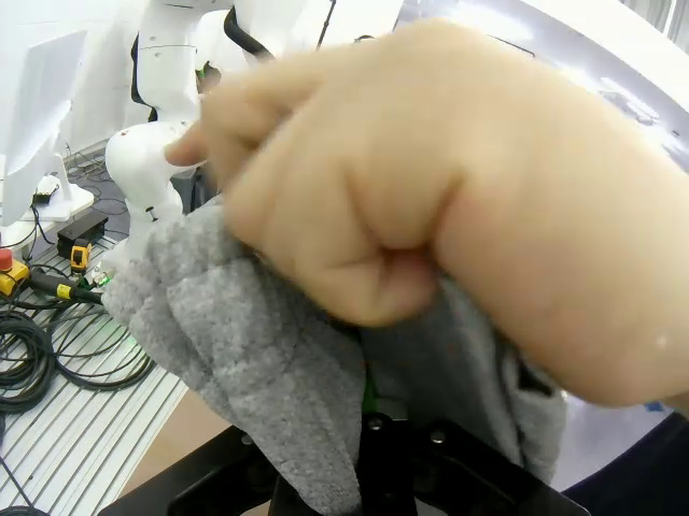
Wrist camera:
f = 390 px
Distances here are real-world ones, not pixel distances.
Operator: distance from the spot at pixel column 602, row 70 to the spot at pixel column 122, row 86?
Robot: ~539 centimeters
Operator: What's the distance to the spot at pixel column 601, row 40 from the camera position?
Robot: ~275 centimeters
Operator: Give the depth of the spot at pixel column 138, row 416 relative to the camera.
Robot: ~57 centimeters
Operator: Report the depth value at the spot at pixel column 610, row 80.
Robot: ~373 centimeters
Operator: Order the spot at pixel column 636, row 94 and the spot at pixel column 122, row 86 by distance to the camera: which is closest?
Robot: the spot at pixel column 122, row 86
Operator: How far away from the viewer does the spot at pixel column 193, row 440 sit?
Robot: ~43 centimeters
